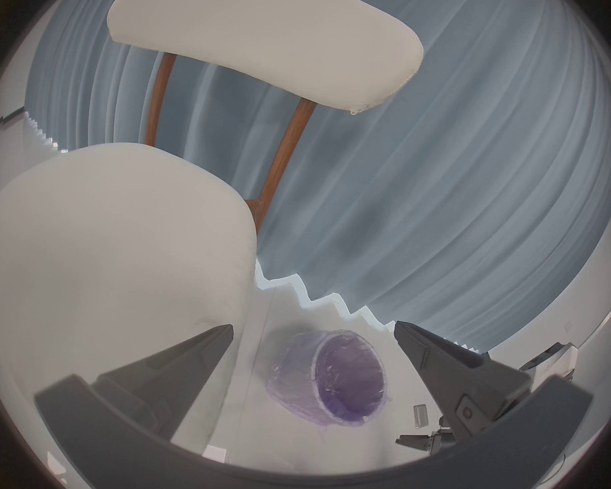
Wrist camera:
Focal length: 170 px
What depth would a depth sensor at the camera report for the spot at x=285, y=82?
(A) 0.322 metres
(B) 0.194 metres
B

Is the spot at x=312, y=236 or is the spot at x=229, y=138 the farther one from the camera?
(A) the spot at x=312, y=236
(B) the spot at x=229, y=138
A

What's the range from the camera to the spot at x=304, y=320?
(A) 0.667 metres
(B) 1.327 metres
A

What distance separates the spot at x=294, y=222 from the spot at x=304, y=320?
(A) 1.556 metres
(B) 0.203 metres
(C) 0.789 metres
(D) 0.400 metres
D

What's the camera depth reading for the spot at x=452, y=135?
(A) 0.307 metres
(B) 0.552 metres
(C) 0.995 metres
A

